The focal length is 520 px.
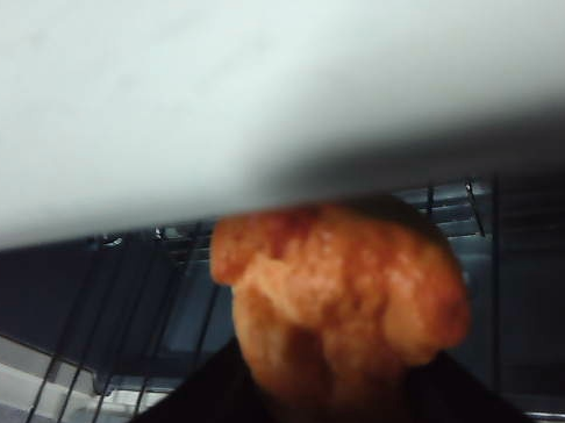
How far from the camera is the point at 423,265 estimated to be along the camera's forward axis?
0.271ft

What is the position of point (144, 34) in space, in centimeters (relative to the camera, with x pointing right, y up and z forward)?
(-2.1, 2.7, 8.2)

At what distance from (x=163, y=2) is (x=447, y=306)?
0.217 feet

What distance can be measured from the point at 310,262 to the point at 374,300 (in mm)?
12

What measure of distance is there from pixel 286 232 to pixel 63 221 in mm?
33

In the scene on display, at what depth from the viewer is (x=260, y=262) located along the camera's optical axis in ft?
0.286

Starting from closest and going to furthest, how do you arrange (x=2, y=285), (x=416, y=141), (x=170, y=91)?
(x=416, y=141), (x=170, y=91), (x=2, y=285)

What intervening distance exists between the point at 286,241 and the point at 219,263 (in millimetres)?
13

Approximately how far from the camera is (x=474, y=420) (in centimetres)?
7.5

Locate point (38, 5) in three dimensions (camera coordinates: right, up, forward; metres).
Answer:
(-0.056, 0.047, 0.125)

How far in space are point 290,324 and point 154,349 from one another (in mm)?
240

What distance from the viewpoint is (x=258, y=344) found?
86 mm

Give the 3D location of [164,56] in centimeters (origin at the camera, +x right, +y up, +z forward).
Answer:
(-1.6, 2.2, 7.5)

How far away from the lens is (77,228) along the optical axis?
7.2cm

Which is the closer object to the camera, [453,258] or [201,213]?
[201,213]

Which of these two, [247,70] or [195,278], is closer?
[247,70]

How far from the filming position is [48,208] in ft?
0.241

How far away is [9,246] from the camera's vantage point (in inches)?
3.31

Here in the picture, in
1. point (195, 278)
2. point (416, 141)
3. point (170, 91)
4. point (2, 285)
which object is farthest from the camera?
point (195, 278)

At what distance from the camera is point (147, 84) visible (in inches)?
2.89

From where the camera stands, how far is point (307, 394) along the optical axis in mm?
84

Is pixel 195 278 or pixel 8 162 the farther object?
pixel 195 278
